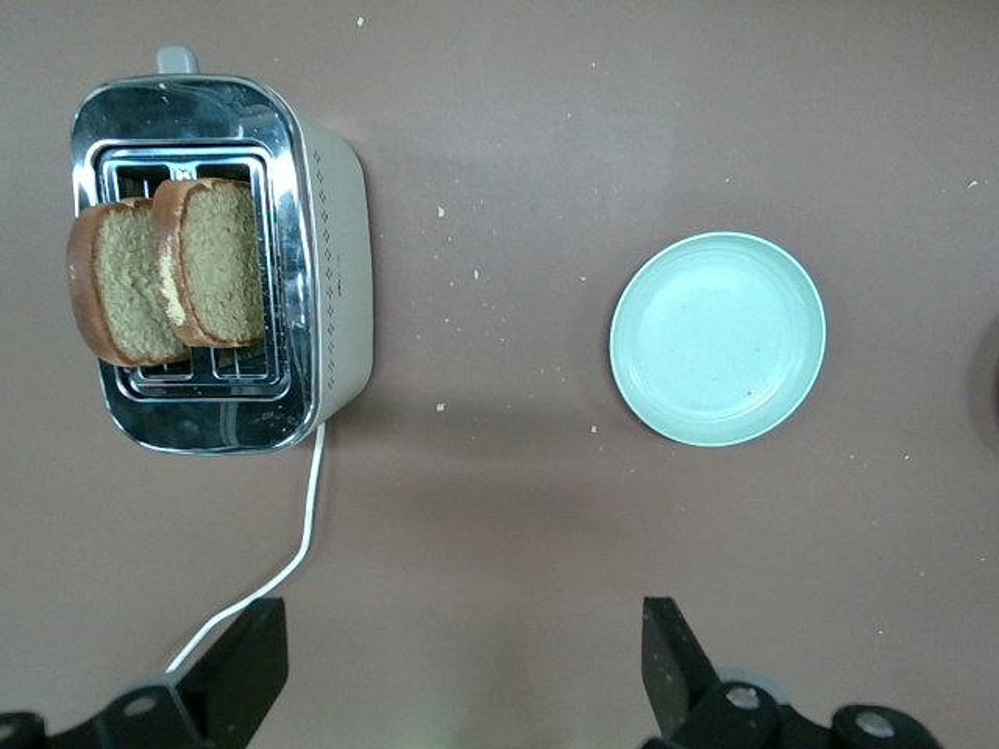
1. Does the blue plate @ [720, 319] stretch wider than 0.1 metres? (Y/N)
Y
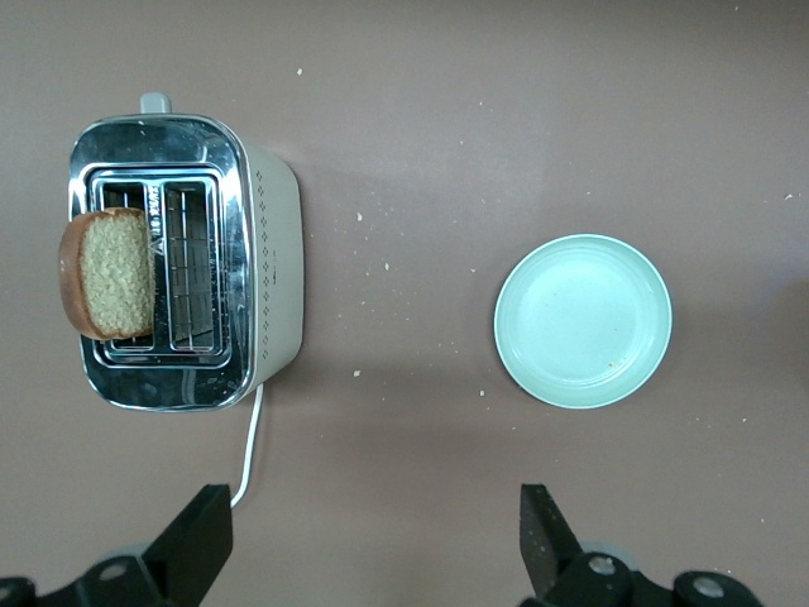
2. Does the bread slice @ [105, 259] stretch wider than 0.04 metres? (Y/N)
Y
